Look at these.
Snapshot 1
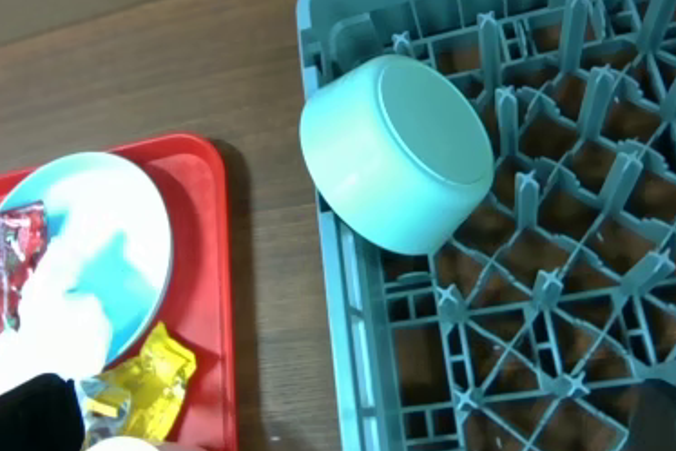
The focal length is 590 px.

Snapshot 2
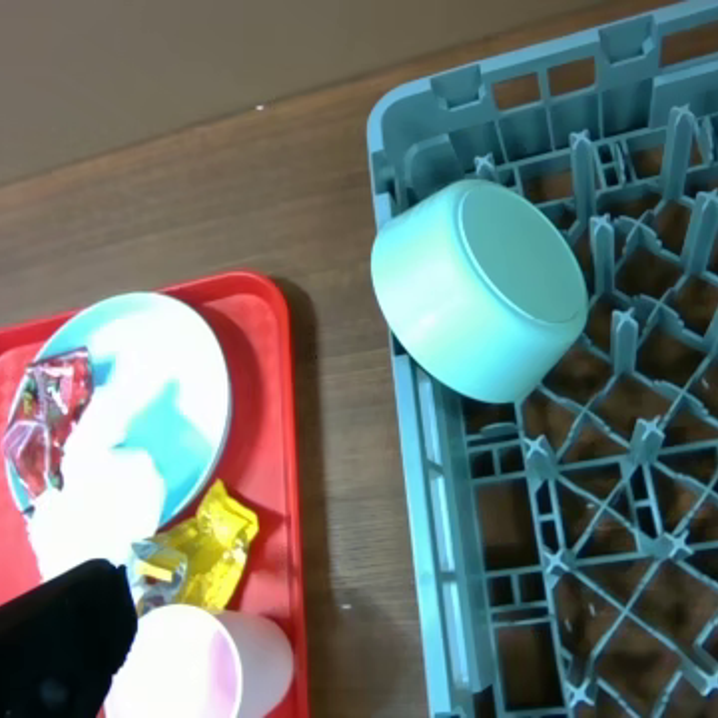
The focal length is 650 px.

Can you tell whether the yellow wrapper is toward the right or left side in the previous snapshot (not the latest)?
left
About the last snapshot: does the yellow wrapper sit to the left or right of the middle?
left
